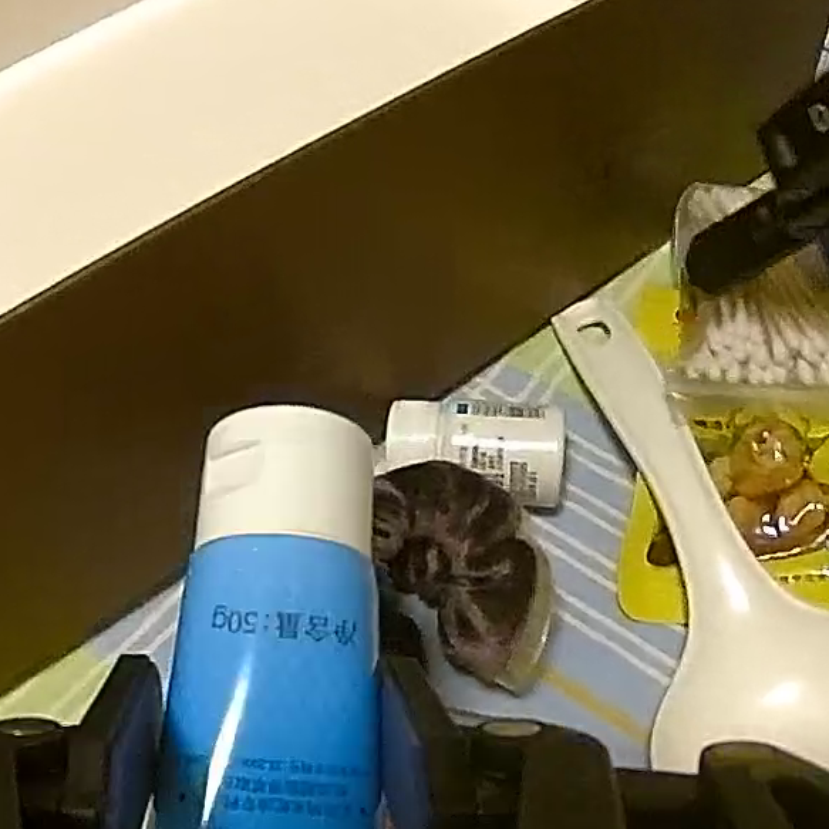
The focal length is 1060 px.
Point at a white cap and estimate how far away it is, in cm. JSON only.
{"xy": [279, 469], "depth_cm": 15.4}
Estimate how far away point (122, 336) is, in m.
0.21
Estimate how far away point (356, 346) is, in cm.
25.9
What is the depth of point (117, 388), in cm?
21.6
